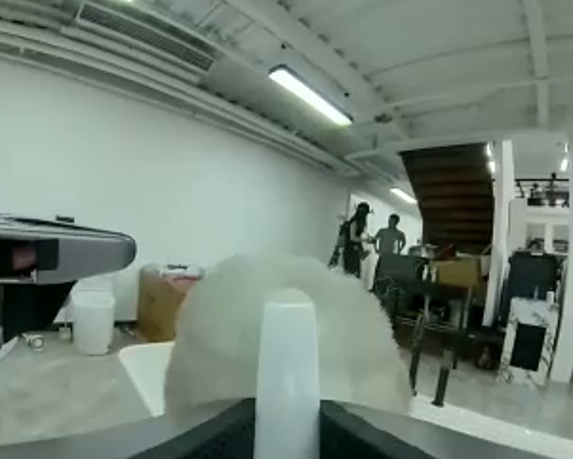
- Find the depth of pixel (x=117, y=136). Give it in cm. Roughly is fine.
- 275 centimetres
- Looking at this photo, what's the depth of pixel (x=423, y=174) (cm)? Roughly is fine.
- 420 centimetres
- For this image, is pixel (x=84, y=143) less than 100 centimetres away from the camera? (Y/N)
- N
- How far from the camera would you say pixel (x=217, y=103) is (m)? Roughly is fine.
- 3.00 metres
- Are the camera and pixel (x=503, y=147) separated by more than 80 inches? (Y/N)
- Y
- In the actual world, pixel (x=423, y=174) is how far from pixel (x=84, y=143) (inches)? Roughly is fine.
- 175 inches
